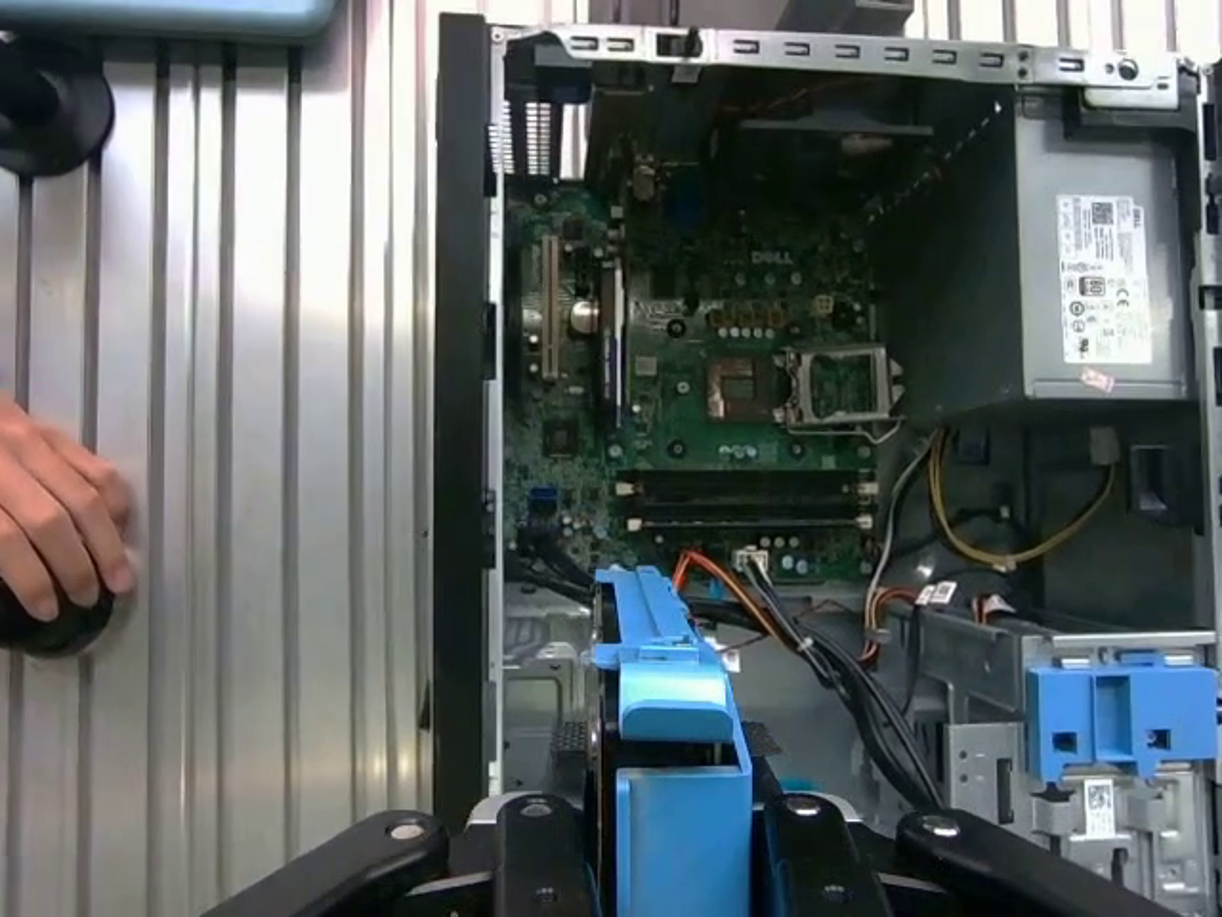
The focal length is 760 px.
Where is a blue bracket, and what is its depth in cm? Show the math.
Pixel: (1135, 715)
Edge pixels: (1118, 662), (1123, 769)
Apparent span = √((1123 − 1118)² + (769 − 662)²) = 107 px
Actual span ≈ 4.5 cm
Distance from the camera = focal length × actual span / apparent span = 760 × 4.5 / 107 = 32.0 cm
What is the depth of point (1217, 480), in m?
0.33
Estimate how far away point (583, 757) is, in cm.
14.1
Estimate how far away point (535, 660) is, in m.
0.31
